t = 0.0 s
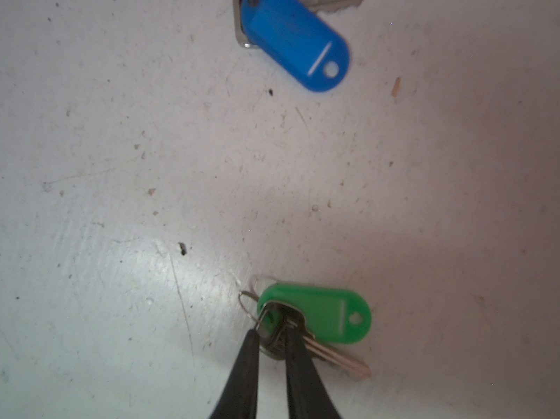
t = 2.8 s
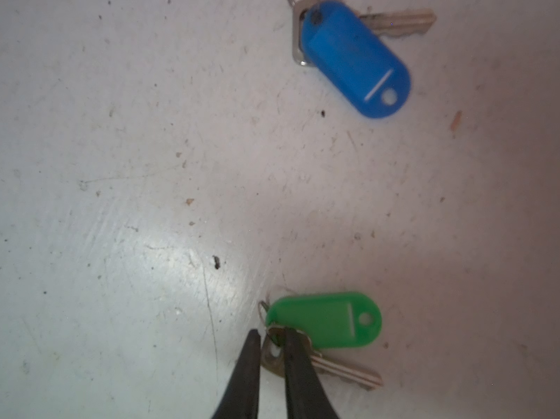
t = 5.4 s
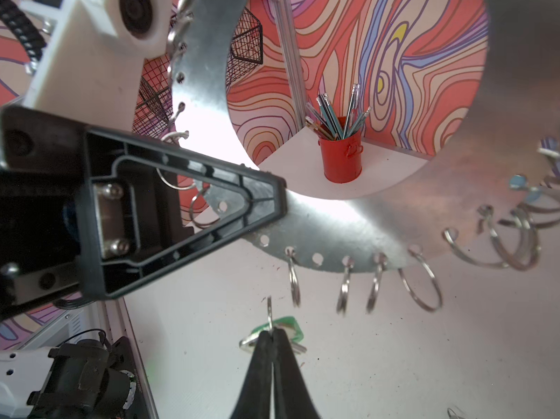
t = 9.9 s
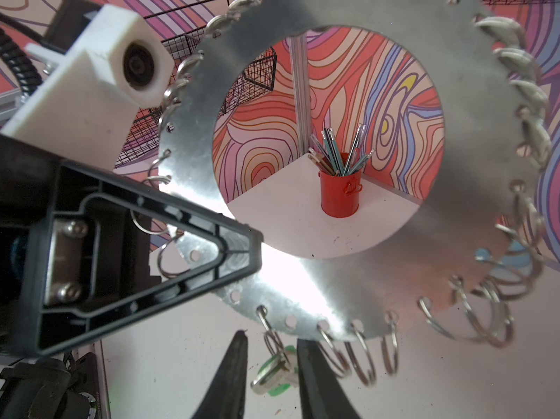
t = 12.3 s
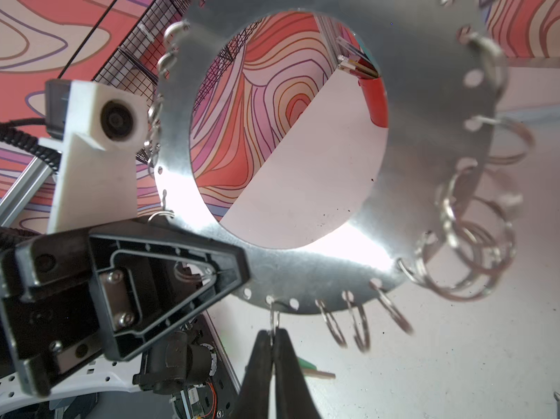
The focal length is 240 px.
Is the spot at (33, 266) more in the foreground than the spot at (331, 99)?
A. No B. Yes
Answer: B. Yes
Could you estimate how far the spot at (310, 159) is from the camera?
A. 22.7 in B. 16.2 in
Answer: A. 22.7 in
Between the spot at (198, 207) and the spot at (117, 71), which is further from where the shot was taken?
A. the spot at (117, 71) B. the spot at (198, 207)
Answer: A. the spot at (117, 71)
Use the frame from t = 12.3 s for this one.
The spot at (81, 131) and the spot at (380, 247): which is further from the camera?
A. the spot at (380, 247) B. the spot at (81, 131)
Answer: B. the spot at (81, 131)
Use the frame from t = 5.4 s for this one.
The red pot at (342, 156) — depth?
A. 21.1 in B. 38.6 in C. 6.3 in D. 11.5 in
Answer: A. 21.1 in
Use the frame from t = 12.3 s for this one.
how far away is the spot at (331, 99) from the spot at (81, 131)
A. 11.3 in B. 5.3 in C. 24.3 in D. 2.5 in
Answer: C. 24.3 in
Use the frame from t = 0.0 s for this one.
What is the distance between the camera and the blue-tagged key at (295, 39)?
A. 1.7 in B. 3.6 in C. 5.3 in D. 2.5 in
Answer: B. 3.6 in
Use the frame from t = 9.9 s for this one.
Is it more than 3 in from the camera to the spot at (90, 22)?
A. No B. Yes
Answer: B. Yes
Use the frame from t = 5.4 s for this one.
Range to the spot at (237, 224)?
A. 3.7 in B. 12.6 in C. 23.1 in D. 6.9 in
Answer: A. 3.7 in
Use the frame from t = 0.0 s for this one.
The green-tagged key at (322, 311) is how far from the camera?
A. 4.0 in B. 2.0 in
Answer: A. 4.0 in
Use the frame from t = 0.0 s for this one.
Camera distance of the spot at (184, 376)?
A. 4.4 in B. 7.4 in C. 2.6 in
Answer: A. 4.4 in
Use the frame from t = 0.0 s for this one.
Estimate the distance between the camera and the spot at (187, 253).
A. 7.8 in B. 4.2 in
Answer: B. 4.2 in
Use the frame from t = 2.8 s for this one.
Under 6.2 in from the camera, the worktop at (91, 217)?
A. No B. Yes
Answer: B. Yes
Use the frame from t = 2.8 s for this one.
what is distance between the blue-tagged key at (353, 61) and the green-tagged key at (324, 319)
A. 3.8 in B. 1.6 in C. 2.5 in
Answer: A. 3.8 in
